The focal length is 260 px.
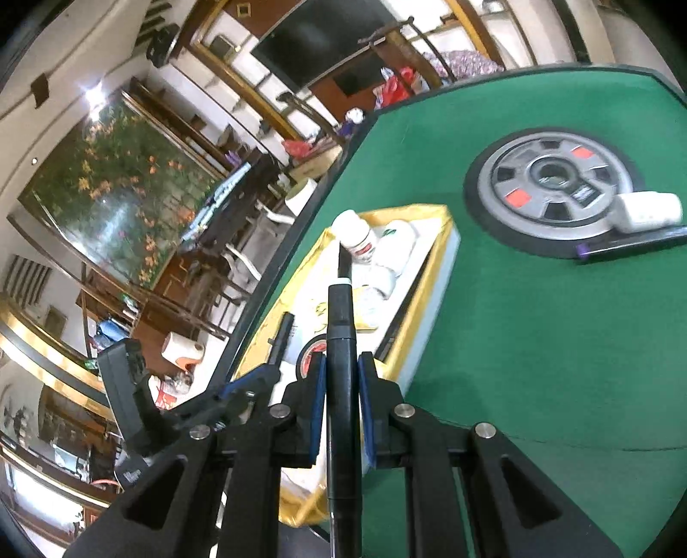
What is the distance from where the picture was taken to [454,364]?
187 millimetres

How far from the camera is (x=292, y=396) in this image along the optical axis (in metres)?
0.09

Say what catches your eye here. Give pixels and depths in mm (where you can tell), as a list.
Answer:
- grey round dial [554, 189]: 192 mm
- white case [648, 210]

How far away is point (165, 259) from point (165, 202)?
2.212 feet

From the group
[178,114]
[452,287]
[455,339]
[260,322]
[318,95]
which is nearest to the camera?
[455,339]

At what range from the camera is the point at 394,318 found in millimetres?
229

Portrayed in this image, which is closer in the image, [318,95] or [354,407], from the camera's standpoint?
[354,407]

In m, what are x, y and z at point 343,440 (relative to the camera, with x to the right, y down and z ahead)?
(0.000, 0.060, 0.093)

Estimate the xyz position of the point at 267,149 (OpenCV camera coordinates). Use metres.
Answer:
(-0.895, -1.686, 2.764)

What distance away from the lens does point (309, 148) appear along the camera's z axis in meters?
2.42

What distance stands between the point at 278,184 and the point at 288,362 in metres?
2.76

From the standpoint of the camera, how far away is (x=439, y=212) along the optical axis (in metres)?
0.23

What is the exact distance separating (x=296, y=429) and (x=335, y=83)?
2.65 metres

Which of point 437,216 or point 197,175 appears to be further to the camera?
point 197,175

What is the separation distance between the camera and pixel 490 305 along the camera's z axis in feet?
0.63

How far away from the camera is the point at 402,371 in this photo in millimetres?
188

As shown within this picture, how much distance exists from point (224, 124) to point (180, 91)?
86.2 centimetres

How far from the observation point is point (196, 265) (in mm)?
2125
